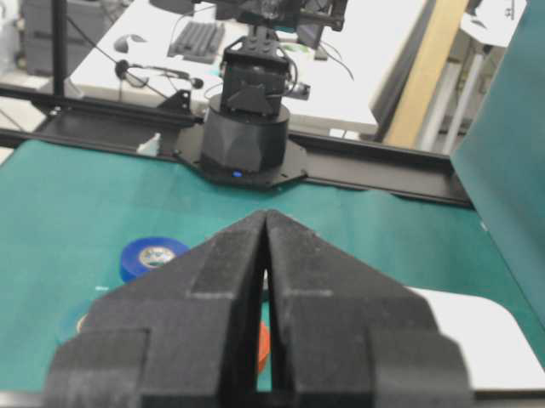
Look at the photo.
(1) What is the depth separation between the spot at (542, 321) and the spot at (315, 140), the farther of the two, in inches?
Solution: 12.3
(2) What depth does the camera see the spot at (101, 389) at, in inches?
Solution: 2.4
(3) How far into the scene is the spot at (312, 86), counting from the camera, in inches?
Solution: 50.9
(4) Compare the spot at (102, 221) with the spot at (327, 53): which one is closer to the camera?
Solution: spot at (102, 221)
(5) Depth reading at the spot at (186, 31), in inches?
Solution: 54.5
